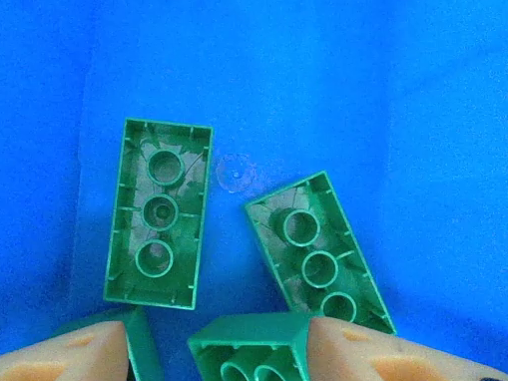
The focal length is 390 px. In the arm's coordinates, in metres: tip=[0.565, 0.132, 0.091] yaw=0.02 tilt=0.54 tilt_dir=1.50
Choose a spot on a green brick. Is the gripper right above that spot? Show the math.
Green brick: pixel (249, 357)
Going straight down, the gripper lands at: (208, 295)
Offset right in the image ~ 0.012 m
Offset up in the image ~ -0.016 m
Image right, in the arm's axes = (cos(yaw), sin(yaw)) = (cos(0.02), sin(0.02)) = (1.000, 0.020)
Image up, in the arm's axes = (-sin(yaw), cos(yaw)) = (-0.020, 1.000)
Move = offset right * image right + offset up * image up = 0.012 * (1.000, 0.020) + (-0.016) * (-0.020, 1.000) = (0.012, -0.016) m
Target = tip + move = (0.565, 0.132) + (0.012, -0.016) = (0.577, 0.116) m
Distance to move = sqrt(0.012**2 + (-0.016)**2) = 0.02000 m
Lined up (within 0.02 m)? 0.02000 >= 0.02, so no
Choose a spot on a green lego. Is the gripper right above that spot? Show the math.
Green lego: pixel (165, 161)
Going straight down, the gripper lands at: (208, 295)
Offset right in the image ~ -0.016 m
Offset up in the image ~ 0.051 m
Image right, in the arm's axes = (cos(yaw), sin(yaw)) = (cos(0.02), sin(0.02)) = (1.000, 0.020)
Image up, in the arm's axes = (-sin(yaw), cos(yaw)) = (-0.020, 1.000)
Move = offset right * image right + offset up * image up = -0.016 * (1.000, 0.020) + 0.051 * (-0.020, 1.000) = (-0.017, 0.051) m
Target = tip + move = (0.565, 0.132) + (-0.017, 0.051) = (0.548, 0.183) m
Distance to move = sqrt((-0.017)**2 + 0.051**2) = 0.054 m
Lined up (within 0.02 m)? 0.054 >= 0.02, so no
